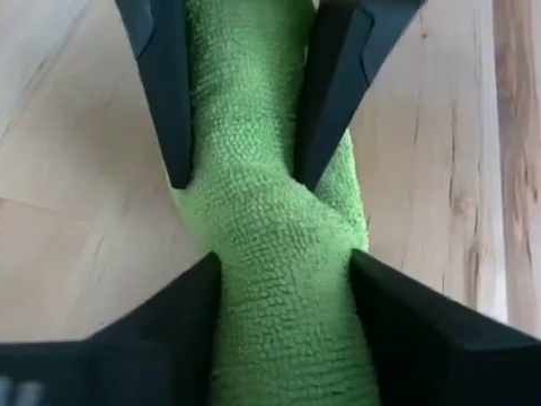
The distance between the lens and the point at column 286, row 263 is 93 mm.
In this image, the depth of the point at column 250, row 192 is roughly 101 mm.
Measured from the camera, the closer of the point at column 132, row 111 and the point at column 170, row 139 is the point at column 170, row 139.
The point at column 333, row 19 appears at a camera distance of 98 mm.
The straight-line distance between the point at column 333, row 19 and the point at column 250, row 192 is 51 mm.
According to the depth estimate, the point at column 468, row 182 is 144 mm from the camera.
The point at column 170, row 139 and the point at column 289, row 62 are 46 mm apart.
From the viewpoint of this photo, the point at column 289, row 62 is 116 mm away.
